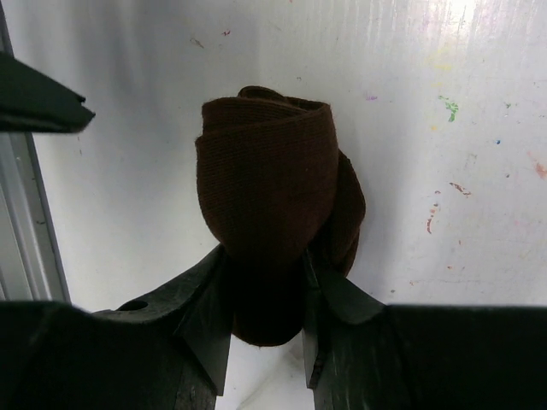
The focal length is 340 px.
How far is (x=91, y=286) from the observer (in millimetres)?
217

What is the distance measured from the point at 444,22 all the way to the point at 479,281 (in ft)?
0.339

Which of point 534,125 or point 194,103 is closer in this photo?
point 534,125

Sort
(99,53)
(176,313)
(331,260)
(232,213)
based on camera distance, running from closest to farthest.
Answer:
1. (176,313)
2. (232,213)
3. (331,260)
4. (99,53)

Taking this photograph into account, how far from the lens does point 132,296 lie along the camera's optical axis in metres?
0.209

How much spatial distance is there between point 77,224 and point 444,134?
0.204 meters

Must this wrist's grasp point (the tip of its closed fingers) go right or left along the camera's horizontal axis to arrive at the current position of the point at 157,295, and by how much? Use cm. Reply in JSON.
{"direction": "left", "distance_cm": 2.6}

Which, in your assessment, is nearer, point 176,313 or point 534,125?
point 176,313

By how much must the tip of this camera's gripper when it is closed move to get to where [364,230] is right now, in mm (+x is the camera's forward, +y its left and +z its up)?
(0, -43, 6)

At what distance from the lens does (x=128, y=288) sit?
0.679 ft

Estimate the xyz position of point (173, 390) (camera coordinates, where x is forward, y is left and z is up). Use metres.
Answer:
(0.070, 0.023, -0.040)

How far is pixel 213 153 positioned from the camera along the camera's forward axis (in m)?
0.107

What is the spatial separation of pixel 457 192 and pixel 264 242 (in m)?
0.080

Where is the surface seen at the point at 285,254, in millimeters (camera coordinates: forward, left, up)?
(118, -2, -18)

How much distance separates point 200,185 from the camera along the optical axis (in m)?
0.115

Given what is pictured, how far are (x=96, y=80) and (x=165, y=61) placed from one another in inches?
1.64

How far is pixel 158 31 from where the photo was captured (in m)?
0.147

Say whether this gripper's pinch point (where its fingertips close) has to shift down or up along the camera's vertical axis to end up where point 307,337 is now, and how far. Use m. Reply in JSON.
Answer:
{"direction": "down", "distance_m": 0.030}

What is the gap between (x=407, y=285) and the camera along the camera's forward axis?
15.2 cm

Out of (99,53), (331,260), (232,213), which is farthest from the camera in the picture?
(99,53)

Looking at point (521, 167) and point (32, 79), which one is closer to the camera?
point (32, 79)

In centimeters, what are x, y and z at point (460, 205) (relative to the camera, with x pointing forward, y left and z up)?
(13.4, -7.2, -0.1)

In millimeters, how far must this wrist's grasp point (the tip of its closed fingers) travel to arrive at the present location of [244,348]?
82

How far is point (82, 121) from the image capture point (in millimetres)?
91

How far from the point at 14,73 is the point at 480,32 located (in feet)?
0.463

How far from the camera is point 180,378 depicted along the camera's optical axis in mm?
70

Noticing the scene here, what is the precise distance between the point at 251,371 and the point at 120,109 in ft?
0.536
